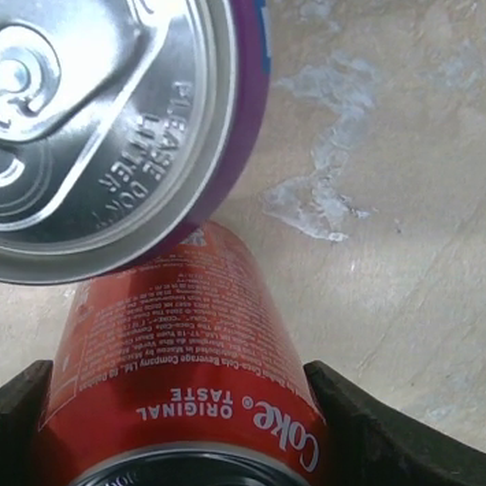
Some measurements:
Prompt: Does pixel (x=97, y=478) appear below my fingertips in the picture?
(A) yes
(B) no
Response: (A)

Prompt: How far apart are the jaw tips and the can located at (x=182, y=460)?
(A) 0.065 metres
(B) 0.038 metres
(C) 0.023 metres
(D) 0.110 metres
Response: (A)

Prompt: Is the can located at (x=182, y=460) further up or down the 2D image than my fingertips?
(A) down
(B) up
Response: (A)

